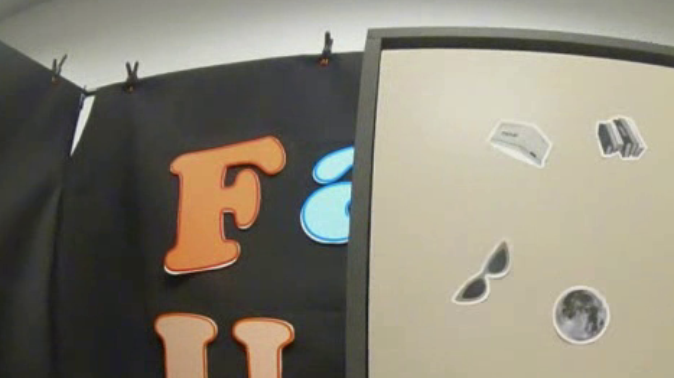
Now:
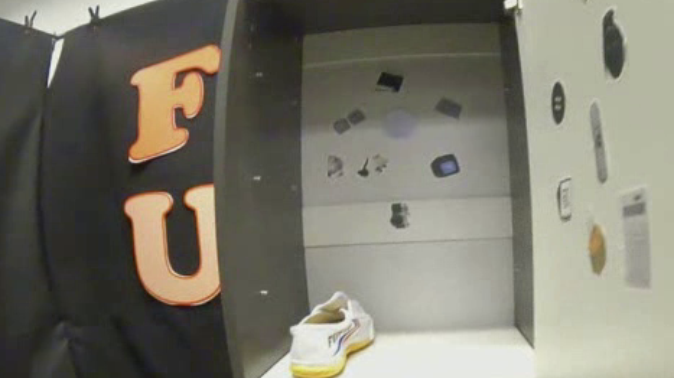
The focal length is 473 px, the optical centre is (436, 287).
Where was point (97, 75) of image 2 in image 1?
[130, 151]
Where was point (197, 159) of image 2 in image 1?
[250, 283]
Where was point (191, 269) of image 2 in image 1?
out of view
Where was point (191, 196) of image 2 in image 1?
[242, 329]
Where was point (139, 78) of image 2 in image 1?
[181, 165]
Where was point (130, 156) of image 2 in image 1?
[166, 264]
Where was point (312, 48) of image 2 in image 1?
hidden
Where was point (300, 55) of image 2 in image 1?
hidden
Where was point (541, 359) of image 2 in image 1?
out of view
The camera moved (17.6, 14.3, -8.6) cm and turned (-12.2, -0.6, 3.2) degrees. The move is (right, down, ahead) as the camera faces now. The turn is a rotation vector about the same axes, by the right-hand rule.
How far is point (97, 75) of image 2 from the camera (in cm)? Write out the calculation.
Same point in image 1: (130, 151)
Lens distortion: too large to triangulate
Depth by eye ≈ 86.8 cm
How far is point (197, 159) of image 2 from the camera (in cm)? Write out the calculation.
Same point in image 1: (250, 283)
Lens distortion: too large to triangulate
Depth by eye ≈ 88.6 cm
